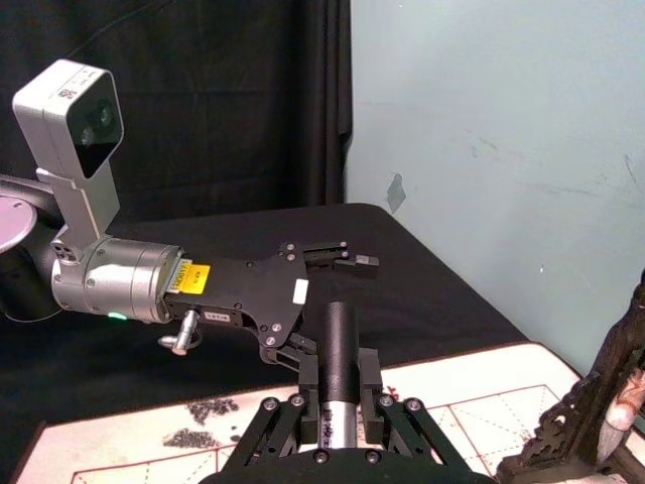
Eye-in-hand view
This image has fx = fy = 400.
Input: Is it the spot at pixel (378, 339) or the spot at pixel (132, 121) that's farther from the camera? Tell me briefly.
Output: The spot at pixel (132, 121).
Input: What depth does the camera see the silver-grey barrel seen at (333, 415) at? Tell me briefly.
Output: Roughly 0.151 m.
Input: Camera-to-spot at pixel (498, 267) range? Tell me briefly.
Output: Looks like 0.494 m.
